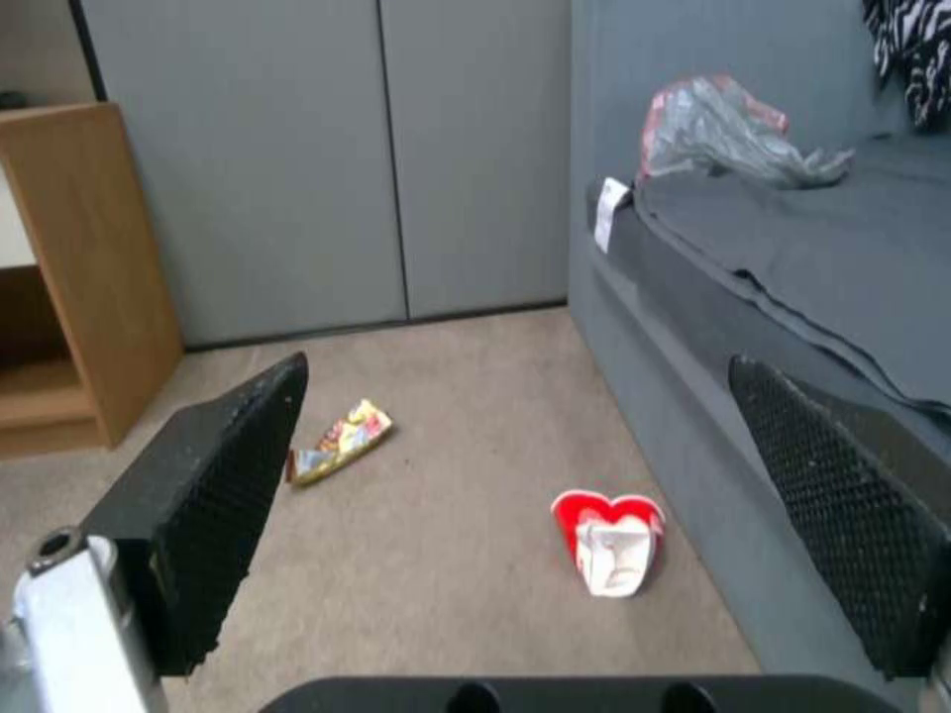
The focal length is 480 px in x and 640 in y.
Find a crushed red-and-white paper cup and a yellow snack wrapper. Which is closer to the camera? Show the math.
Crushed red-and-white paper cup: at (612, 536), depth ≈ 65.3 cm
Yellow snack wrapper: at (355, 434), depth ≈ 92.8 cm
Comparison: 65.3 < 92.8
Closer: crushed red-and-white paper cup
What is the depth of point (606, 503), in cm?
73.3
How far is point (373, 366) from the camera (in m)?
1.14
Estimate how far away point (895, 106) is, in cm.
95.1
